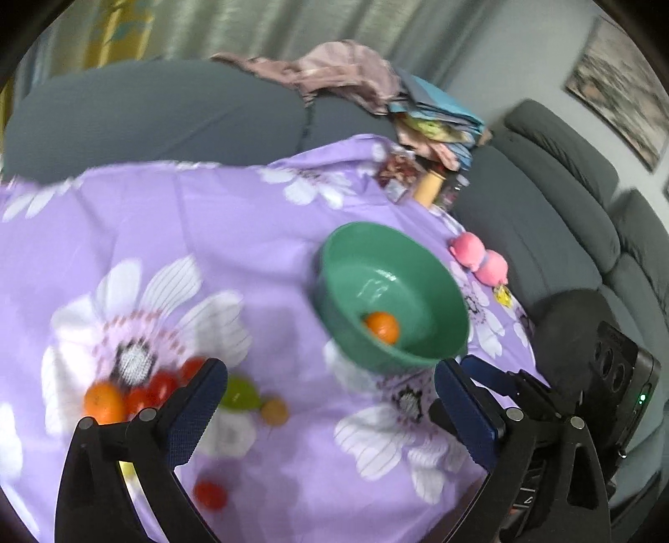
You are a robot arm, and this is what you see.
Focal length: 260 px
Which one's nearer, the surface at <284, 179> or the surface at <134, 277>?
The surface at <134, 277>.
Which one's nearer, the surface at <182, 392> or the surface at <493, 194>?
The surface at <182, 392>.
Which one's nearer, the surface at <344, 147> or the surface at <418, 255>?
The surface at <418, 255>.
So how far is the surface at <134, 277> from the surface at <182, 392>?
21.5 centimetres.
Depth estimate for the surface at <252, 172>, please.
45.5 centimetres.
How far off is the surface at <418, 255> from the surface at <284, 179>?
29.7 centimetres.
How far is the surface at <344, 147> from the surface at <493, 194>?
50.6 centimetres.
